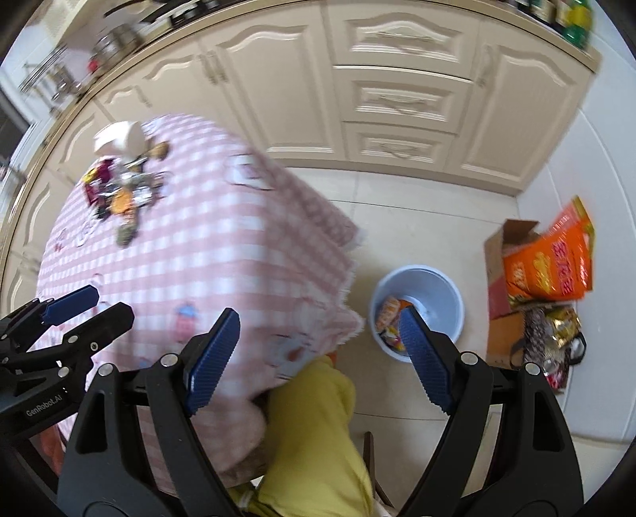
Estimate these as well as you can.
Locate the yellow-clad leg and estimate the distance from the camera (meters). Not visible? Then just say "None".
(314, 430), 0.27m
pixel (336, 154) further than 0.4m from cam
yes
